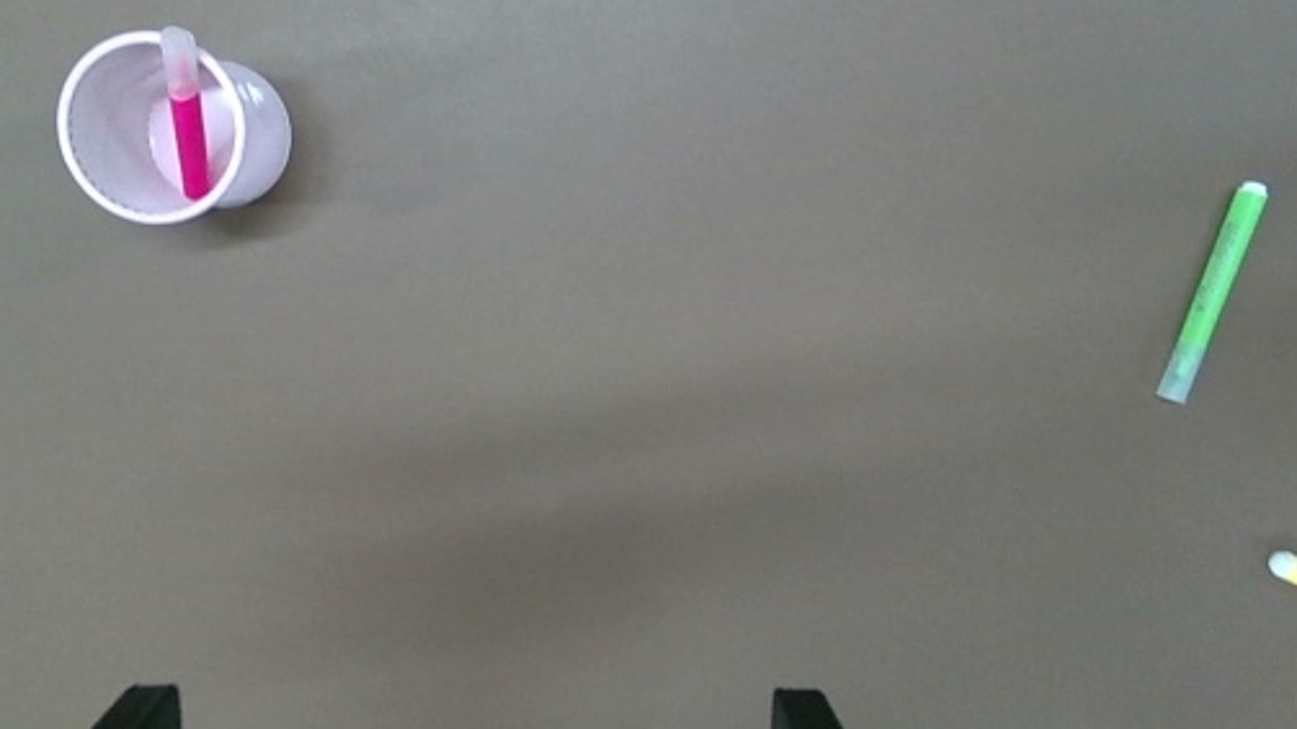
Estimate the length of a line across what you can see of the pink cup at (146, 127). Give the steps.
Real size: about 11.6 cm
Edges: (63, 93), (278, 181)
Apparent size = sqrt((278 - 63)^2 + (181 - 93)^2) = 232 px
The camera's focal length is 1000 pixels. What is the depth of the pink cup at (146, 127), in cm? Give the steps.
Distance = focal length * real size / apparent size = 1000 * 11.6 / 232 = 50.0 cm
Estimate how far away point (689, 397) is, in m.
0.591
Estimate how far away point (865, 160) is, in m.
0.565
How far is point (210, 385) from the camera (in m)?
0.595
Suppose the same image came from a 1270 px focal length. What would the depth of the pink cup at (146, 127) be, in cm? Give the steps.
Distance = focal length * real size / apparent size = 1270 * 11.6 / 232 = 63.5 cm
